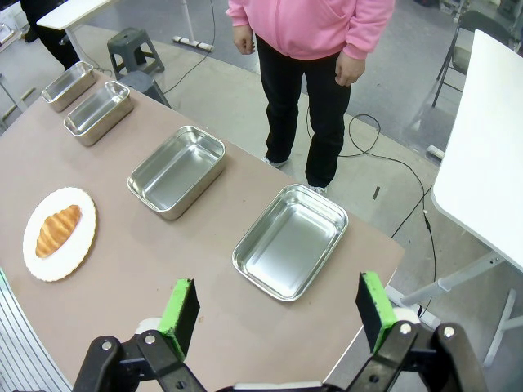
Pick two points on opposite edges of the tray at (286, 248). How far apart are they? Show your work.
Physical size ≈ 13.0 cm
Edge pixels: (258, 218), (323, 264)
Size in pixels = √((323 − 258)² + (264 − 218)²) = 80 px
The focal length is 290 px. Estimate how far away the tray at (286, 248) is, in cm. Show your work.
Distance from the camera = focal length × physical size / size in pixels = 290 × 13.0 / 80 = 47.1 cm
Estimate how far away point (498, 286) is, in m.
1.233
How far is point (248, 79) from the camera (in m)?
2.121
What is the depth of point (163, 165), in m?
0.596
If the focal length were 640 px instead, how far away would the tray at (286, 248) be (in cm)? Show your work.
Distance from the camera = focal length × physical size / size in pixels = 640 × 13.0 / 80 = 104.0 cm
